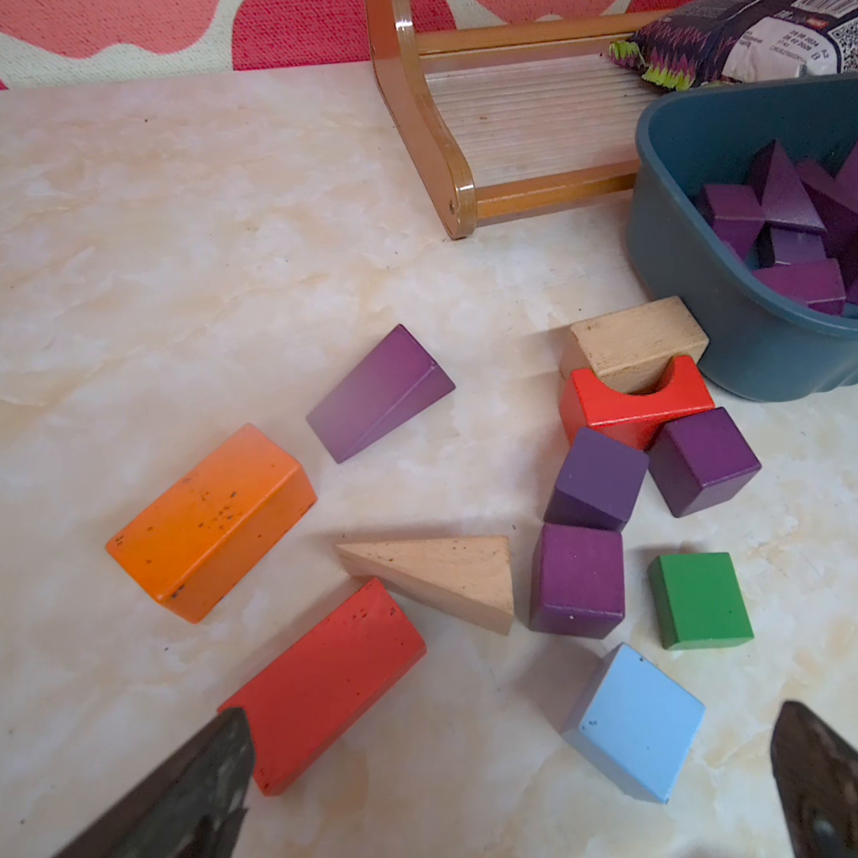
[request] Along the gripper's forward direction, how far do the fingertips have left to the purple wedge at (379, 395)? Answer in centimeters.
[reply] 14.4
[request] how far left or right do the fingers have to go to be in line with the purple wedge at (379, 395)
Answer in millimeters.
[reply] left: 55
